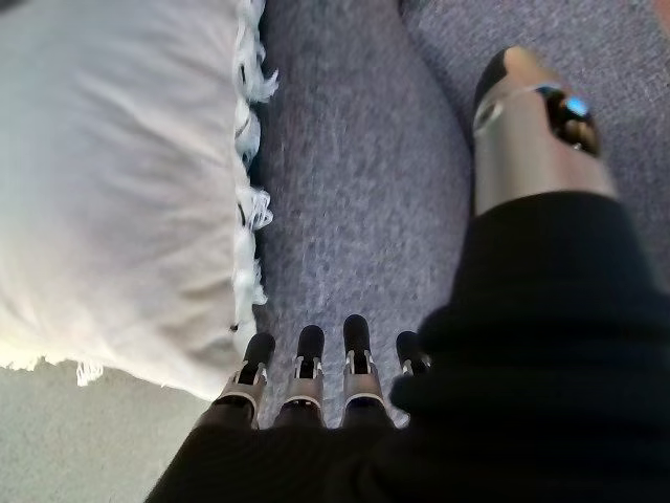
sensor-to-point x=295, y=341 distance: 10.2 in
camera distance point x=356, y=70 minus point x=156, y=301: 4.9 in
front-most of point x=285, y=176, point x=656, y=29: Point x=285, y=176
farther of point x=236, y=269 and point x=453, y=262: Point x=453, y=262
